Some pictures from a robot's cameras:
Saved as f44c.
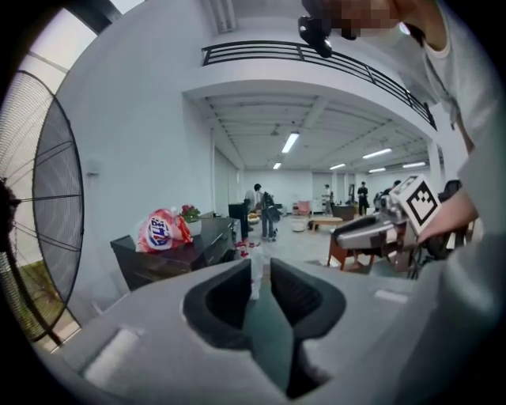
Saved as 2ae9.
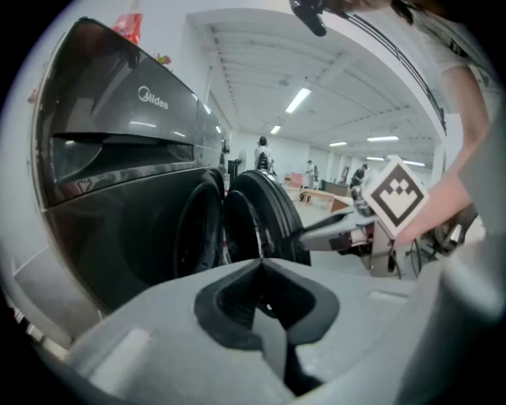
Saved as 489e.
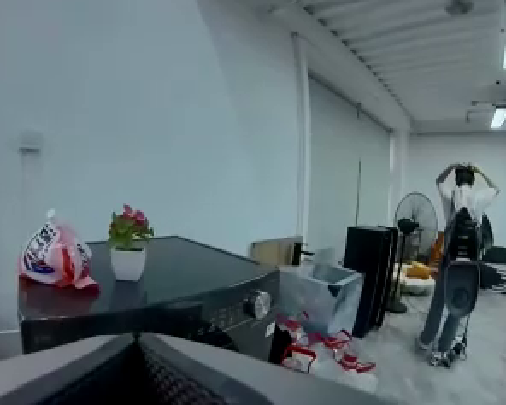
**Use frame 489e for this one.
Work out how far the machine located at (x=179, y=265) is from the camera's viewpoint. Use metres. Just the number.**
0.60

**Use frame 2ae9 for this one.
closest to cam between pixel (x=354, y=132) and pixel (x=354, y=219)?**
pixel (x=354, y=219)

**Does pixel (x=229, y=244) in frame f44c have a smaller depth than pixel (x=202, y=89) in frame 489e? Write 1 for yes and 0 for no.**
1

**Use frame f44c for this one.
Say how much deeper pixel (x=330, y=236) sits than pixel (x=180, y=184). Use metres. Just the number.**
1.51

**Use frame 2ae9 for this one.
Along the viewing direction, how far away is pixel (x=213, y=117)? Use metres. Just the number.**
0.25

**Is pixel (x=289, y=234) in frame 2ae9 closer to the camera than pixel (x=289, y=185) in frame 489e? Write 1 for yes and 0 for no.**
1

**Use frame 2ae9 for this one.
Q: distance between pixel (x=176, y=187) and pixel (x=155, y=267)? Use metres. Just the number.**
0.11

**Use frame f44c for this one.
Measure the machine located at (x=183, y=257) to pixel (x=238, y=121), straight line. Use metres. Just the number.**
2.66

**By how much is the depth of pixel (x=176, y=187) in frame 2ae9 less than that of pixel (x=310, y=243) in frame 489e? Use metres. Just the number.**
2.44

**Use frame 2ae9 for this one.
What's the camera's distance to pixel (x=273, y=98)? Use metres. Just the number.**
2.41

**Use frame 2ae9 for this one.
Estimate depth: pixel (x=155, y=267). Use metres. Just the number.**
0.12

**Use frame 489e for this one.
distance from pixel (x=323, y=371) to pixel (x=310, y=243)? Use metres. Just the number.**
1.65

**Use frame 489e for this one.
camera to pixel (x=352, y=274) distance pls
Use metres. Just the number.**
1.84

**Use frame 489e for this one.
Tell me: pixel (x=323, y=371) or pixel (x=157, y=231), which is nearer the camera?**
pixel (x=323, y=371)

